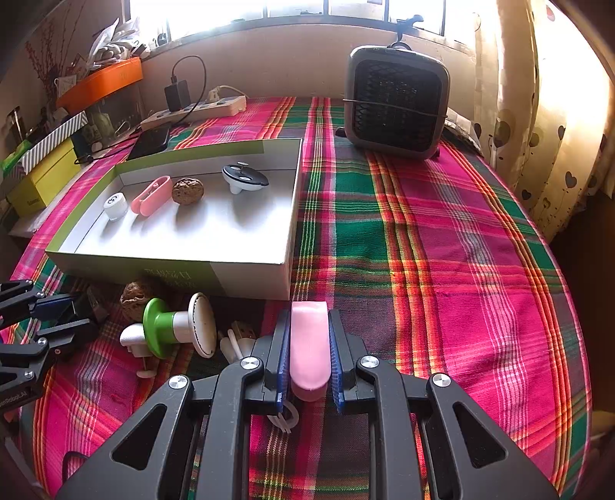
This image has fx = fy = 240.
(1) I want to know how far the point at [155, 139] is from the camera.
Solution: The distance between the lens and the point at [155, 139] is 31.2 cm.
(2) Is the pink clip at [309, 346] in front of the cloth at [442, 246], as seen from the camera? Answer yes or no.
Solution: yes
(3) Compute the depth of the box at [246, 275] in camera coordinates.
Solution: The camera sees the box at [246, 275] at a depth of 11.7 cm.
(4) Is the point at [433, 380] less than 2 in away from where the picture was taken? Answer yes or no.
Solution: no
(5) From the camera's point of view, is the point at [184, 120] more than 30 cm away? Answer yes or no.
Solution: yes
